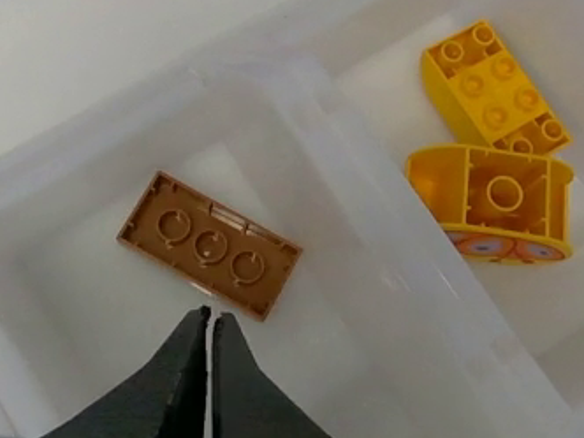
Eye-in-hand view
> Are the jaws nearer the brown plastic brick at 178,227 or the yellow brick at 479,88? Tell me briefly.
My pick is the brown plastic brick.
